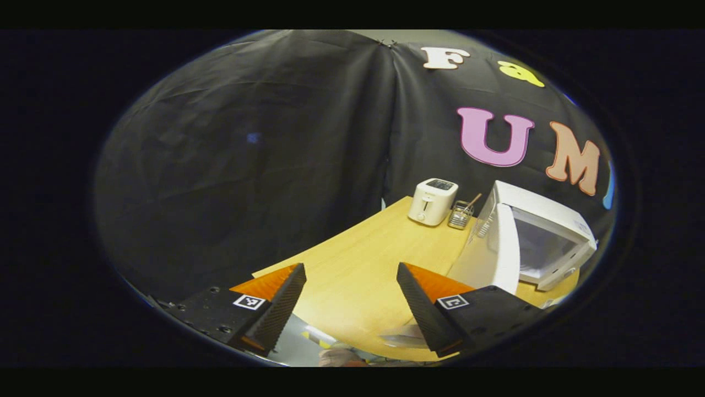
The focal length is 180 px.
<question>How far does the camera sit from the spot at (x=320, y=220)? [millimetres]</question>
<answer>Seen from the camera, the spot at (x=320, y=220) lies at a depth of 670 millimetres.</answer>
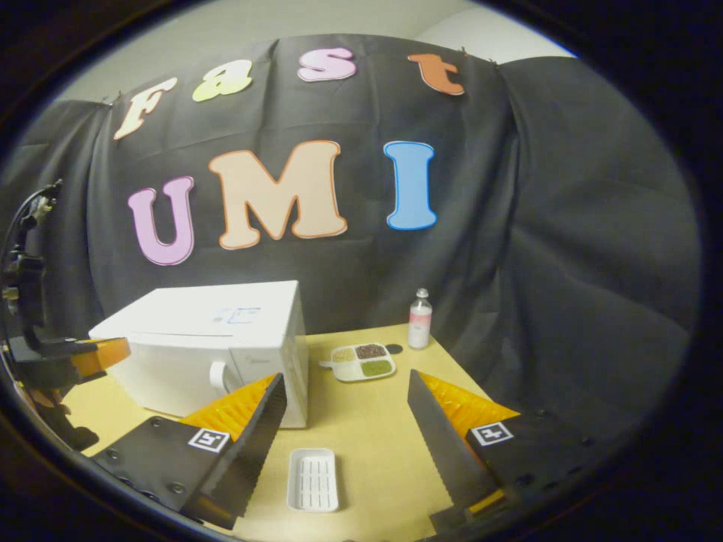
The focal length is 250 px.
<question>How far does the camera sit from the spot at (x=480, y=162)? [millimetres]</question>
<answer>Seen from the camera, the spot at (x=480, y=162) lies at a depth of 627 millimetres.</answer>
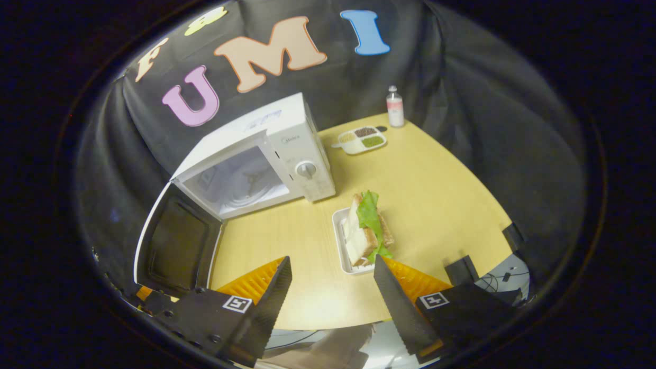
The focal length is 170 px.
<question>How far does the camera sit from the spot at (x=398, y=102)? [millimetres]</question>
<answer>Seen from the camera, the spot at (x=398, y=102) lies at a depth of 495 millimetres.</answer>
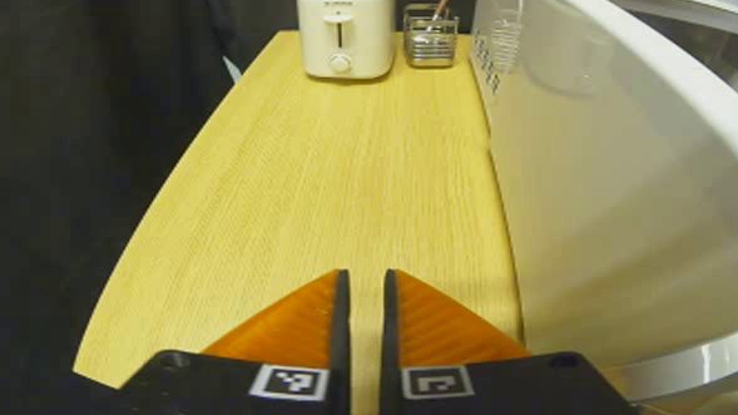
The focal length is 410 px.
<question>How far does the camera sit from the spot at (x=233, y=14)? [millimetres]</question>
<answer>Seen from the camera, the spot at (x=233, y=14) lies at a depth of 622 millimetres.</answer>
